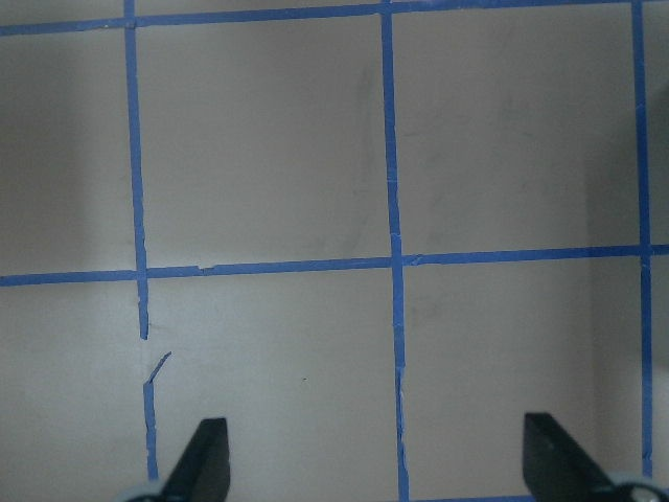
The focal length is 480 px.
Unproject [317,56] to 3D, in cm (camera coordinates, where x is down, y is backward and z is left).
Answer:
(-18.2, -46.1, 2.3)

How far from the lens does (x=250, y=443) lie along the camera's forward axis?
18.75 inches

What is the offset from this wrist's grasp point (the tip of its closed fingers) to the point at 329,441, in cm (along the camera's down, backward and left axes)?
(13.1, -31.6, 2.2)

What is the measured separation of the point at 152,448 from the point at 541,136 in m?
0.49

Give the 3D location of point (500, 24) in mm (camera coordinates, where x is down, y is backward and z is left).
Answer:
(-212, -459, -152)

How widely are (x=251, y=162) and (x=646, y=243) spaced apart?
0.39 meters

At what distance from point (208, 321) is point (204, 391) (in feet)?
0.23

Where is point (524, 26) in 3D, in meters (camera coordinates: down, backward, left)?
(-0.210, -0.459, -0.174)

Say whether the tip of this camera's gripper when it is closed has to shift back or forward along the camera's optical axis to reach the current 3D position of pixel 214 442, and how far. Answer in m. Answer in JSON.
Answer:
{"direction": "back", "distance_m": 0.030}

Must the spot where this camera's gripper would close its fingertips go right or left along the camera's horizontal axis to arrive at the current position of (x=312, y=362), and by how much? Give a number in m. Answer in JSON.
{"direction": "left", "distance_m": 0.039}

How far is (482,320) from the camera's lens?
470mm

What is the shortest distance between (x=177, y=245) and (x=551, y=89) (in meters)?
0.39

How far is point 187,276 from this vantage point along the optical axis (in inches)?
18.49

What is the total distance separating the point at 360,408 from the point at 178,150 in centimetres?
30.7

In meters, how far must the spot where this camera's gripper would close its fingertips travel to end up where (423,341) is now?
0.32

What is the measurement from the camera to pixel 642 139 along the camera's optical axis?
0.46 m

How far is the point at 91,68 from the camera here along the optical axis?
18.15 inches

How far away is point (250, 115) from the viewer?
1.519 ft

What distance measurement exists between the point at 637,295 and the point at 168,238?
0.46 m

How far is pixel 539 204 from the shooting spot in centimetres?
46.5

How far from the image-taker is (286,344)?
472 millimetres

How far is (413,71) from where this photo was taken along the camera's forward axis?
46.1cm
